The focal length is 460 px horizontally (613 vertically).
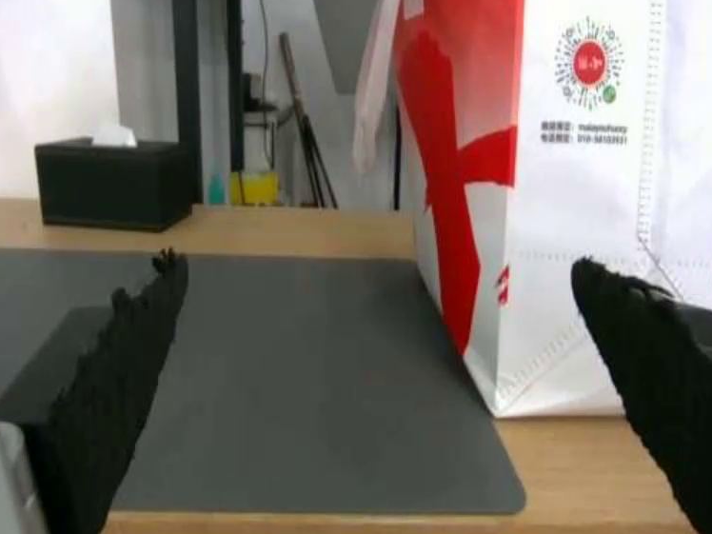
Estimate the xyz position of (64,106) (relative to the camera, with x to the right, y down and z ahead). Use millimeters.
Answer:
(-542, -225, 845)

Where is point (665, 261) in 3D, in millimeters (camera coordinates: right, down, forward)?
(220, -3, 334)

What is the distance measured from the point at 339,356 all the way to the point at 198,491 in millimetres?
168

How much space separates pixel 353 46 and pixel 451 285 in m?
1.734

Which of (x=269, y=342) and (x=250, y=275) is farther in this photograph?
(x=250, y=275)

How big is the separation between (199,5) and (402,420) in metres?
0.998

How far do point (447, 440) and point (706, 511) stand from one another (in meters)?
0.260

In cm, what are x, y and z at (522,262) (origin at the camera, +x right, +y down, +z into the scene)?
(11.9, -0.3, 33.7)

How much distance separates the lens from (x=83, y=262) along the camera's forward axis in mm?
589

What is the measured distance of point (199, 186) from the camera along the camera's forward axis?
100.4 cm

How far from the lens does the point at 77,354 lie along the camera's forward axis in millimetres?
82

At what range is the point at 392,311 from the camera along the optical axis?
51.4 centimetres

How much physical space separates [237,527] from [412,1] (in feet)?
1.036

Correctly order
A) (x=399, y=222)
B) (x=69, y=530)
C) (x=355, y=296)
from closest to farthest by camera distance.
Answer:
(x=69, y=530) < (x=355, y=296) < (x=399, y=222)

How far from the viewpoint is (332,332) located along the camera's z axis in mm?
467

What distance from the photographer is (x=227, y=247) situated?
66.1cm

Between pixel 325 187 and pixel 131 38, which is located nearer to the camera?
pixel 131 38

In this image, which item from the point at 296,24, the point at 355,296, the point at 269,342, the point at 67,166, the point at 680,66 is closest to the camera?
the point at 680,66

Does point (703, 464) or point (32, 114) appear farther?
point (32, 114)

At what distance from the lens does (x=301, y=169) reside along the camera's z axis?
3.066 meters

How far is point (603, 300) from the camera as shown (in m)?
0.115

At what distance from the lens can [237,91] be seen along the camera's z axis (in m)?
1.455

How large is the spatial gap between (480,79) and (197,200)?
2.593ft
